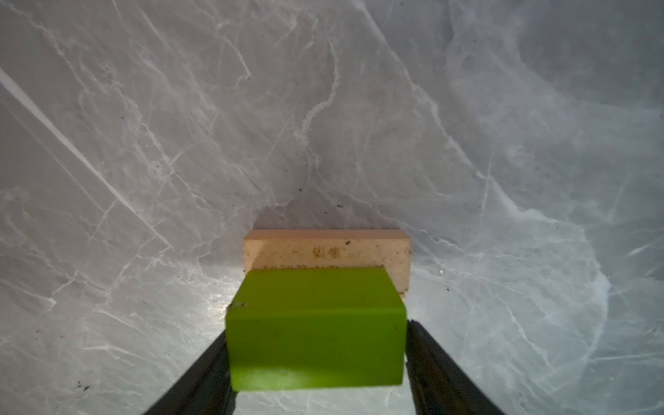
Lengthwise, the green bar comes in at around 6.0 centimeters.
